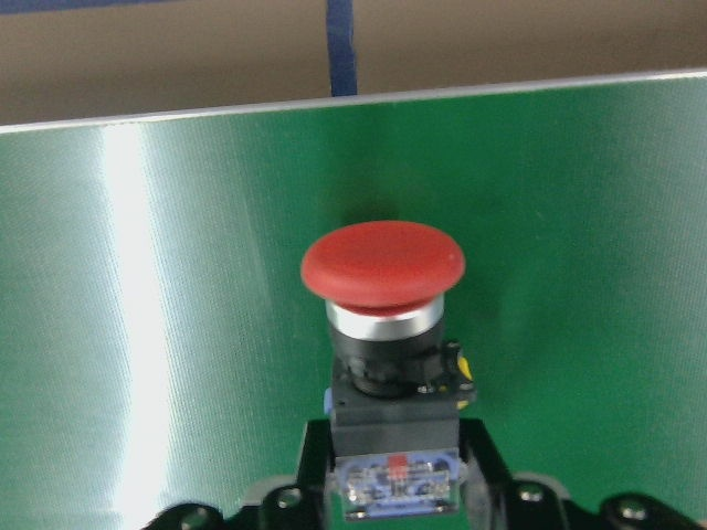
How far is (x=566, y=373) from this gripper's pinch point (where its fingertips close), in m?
0.06

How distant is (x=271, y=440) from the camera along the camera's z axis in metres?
0.17

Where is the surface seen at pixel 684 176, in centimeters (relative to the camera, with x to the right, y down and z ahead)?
(9.0, -2.4, 14.0)

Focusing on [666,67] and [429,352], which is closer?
[429,352]

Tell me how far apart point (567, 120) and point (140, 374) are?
146 mm

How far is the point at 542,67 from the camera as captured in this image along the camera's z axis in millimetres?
195

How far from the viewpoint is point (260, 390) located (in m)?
0.17

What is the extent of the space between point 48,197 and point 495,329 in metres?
0.14

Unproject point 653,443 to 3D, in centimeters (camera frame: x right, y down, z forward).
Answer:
(9.9, 5.9, 17.0)

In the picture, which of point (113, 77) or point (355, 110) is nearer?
point (355, 110)

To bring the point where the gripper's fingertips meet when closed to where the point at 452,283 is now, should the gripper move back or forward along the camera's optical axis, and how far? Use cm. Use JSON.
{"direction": "back", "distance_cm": 3.7}

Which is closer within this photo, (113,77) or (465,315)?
(465,315)

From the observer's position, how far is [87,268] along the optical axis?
0.493 feet

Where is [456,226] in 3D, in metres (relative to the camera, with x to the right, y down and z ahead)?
(0.029, -0.011, 0.145)

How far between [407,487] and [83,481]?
11.4 centimetres

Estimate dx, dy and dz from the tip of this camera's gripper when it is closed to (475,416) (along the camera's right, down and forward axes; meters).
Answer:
(0.027, -0.008, 0.007)

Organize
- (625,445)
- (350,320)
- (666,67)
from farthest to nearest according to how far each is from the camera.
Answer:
(666,67), (625,445), (350,320)

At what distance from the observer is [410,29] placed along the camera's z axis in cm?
19.0

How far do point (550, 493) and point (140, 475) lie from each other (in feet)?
0.44

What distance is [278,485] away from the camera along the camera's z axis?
120 mm

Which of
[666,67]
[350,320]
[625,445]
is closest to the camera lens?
[350,320]

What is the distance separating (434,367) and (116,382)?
102 mm

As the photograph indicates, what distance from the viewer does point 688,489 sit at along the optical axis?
17.5cm

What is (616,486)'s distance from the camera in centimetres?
17.5

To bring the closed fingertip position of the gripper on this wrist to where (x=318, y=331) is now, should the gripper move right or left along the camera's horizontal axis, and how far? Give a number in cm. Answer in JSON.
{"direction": "left", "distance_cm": 2.3}

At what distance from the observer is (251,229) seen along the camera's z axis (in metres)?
0.14

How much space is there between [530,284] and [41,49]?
196mm
